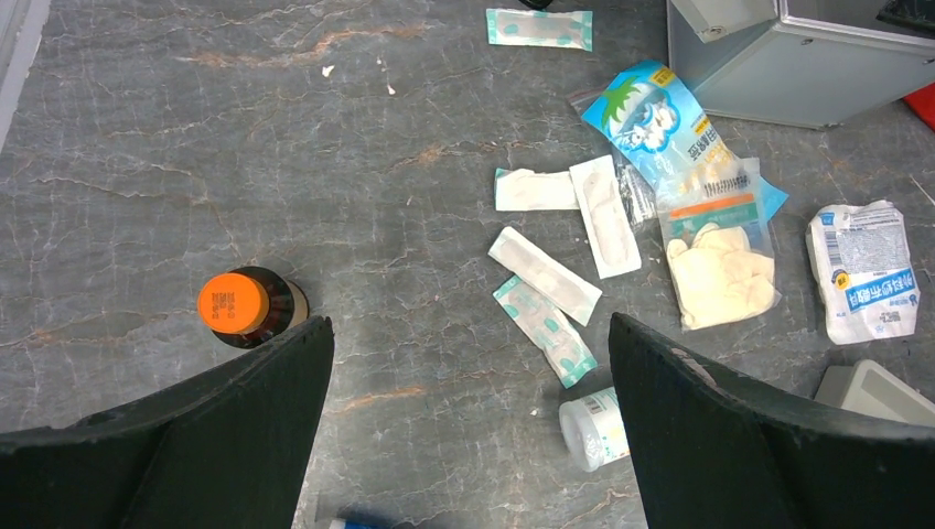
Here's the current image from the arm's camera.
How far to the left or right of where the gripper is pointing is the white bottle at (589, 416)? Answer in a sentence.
Taken left-right from the claw, the white bottle at (589, 416) is located 3.0 inches to the right.

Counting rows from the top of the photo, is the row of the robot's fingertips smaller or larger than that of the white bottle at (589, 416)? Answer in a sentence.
The row number is smaller for the robot's fingertips.

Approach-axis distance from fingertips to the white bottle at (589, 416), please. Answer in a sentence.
Depth-wise, along the approach, the white bottle at (589, 416) lies in front of the fingers by 1.5 inches.

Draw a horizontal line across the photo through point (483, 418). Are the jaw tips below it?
No.

